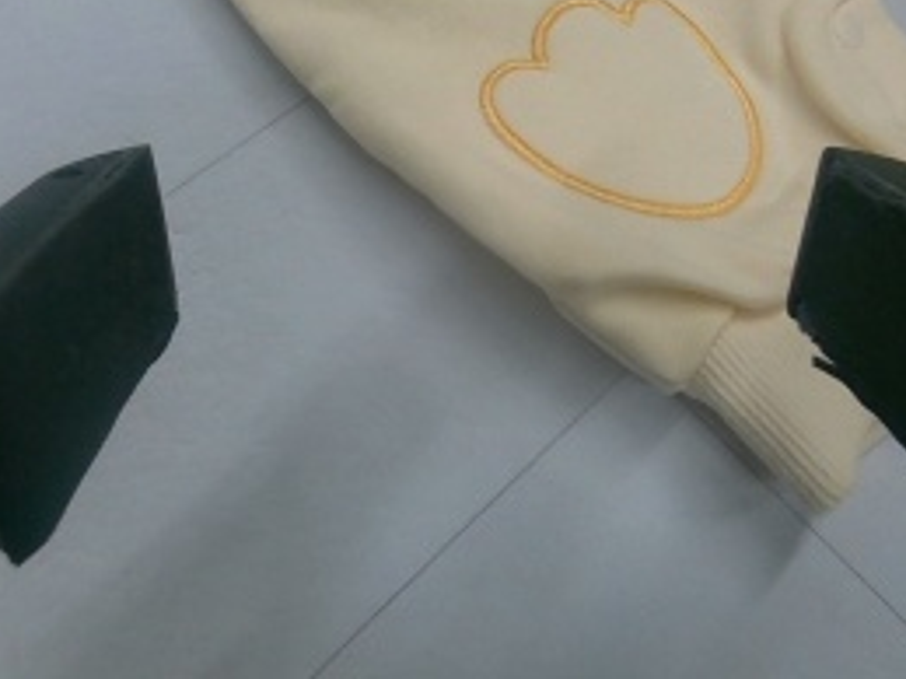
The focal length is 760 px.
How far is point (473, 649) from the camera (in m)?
0.134
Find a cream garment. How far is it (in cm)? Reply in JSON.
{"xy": [575, 19], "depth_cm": 16.9}
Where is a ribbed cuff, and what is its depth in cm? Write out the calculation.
Location: (781, 404)
Edge pixels: (717, 336), (855, 465)
Span in pixels = √((855 − 717)² + (465 − 336)²) = 189 px
True span ≈ 3.1 cm
Depth = focal length × true span / span in pixels = 760 × 3.1 / 189 = 12.5 cm
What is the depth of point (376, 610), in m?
0.135
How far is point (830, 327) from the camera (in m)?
0.089
